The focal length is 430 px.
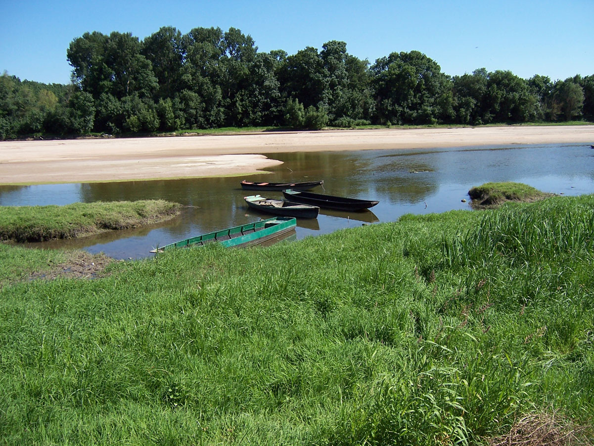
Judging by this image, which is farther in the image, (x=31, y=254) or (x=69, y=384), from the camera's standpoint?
(x=31, y=254)

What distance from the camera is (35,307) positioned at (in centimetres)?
719

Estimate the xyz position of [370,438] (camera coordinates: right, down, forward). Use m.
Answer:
(0.60, 1.78, 3.53)

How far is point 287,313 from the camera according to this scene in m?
6.51

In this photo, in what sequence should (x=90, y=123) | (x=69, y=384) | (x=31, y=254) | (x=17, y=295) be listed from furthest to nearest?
1. (x=90, y=123)
2. (x=31, y=254)
3. (x=17, y=295)
4. (x=69, y=384)

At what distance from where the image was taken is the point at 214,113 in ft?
246

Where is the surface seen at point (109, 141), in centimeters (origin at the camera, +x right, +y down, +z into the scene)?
(-2584, -1125, 5889)

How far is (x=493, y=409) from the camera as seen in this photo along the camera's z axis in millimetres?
3653

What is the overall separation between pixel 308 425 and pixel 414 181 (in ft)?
88.3

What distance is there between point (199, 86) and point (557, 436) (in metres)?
79.6

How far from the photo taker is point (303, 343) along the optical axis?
5.56 meters

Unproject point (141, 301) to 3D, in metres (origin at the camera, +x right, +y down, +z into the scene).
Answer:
(-2.60, 1.31, 7.14)

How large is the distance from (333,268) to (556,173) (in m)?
28.8

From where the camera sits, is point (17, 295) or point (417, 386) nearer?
point (417, 386)

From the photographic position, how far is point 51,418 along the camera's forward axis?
426 cm

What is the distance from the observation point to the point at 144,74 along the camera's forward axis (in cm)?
7708

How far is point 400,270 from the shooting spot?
7.69m

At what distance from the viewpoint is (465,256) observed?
7912 mm

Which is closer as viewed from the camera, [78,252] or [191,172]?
[78,252]

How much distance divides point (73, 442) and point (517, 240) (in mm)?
7618

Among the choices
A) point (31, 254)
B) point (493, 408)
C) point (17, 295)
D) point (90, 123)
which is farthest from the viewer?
point (90, 123)

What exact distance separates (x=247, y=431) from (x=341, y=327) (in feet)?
7.58

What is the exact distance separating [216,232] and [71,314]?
8.30m
